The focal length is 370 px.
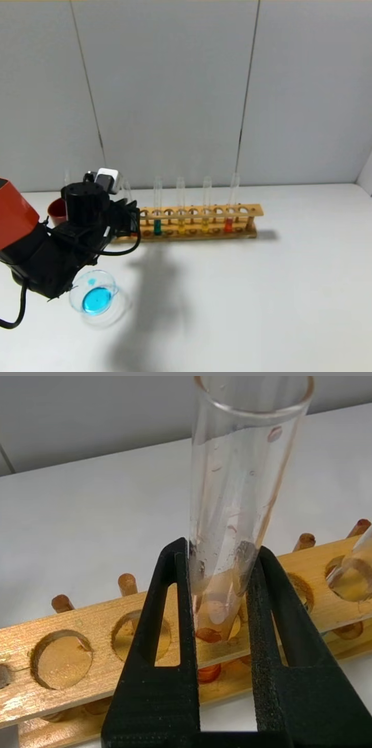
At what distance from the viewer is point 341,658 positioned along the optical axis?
0.694ft

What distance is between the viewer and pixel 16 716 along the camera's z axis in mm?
125

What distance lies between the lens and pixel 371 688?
21.5cm

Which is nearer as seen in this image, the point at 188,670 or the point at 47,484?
the point at 188,670

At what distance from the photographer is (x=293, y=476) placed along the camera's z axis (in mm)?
305

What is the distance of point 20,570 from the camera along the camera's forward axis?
25.9cm

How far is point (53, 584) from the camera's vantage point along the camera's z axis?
0.253 m

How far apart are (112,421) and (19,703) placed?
24.1cm

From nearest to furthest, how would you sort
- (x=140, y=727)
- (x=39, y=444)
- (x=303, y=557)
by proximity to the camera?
(x=140, y=727) < (x=303, y=557) < (x=39, y=444)

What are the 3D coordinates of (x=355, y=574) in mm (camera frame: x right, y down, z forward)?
(67, 5, 147)

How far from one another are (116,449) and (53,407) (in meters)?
0.065

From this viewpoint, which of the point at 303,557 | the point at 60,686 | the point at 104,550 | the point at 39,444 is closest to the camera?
the point at 60,686

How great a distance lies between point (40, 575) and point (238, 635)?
17.1 centimetres

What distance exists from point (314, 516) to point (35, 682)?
227mm

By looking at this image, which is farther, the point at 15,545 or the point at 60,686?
the point at 15,545

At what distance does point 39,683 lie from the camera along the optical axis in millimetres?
131

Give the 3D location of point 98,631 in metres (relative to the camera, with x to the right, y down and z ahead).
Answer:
(-0.033, 0.026, 0.140)

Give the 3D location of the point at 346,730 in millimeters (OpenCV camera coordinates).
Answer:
(29, 30, 66)

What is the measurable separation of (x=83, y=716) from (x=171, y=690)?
5.50 inches

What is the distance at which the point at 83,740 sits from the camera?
0.194m

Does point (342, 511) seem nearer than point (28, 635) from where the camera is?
No

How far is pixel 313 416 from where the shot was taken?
1.134 ft

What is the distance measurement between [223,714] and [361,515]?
0.181m
